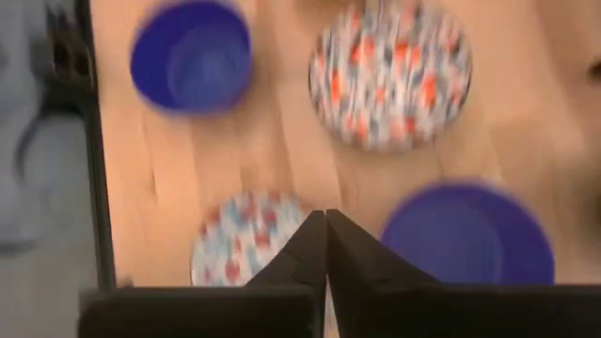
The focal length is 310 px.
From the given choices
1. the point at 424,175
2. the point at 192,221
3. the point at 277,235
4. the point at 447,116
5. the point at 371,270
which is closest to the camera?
the point at 371,270

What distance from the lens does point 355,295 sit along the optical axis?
0.229 ft

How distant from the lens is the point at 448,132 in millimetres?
271

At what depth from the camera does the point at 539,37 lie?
0.878 ft

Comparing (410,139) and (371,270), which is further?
(410,139)

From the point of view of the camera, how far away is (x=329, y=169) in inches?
11.19

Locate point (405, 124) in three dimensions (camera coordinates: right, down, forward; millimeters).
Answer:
(76, -32, 222)

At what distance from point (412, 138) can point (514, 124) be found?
11.0 centimetres

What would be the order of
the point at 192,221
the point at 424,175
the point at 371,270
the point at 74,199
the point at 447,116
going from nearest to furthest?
the point at 371,270 < the point at 447,116 < the point at 424,175 < the point at 192,221 < the point at 74,199

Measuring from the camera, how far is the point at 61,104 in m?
0.33

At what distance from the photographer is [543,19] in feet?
0.88

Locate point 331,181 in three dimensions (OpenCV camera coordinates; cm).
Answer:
(2.9, 1.1, 28.3)

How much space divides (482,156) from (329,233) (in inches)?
9.22

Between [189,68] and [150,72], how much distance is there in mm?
39

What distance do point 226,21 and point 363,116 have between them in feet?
0.59

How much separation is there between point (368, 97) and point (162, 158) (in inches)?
8.48

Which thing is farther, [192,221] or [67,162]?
[67,162]

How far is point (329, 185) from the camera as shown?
0.28m

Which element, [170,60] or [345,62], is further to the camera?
[170,60]

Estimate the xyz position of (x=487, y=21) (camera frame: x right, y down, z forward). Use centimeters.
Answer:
(16.9, -13.4, 27.6)

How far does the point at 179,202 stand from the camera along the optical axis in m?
0.30

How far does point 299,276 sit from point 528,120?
11.29 inches

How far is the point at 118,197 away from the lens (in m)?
0.32
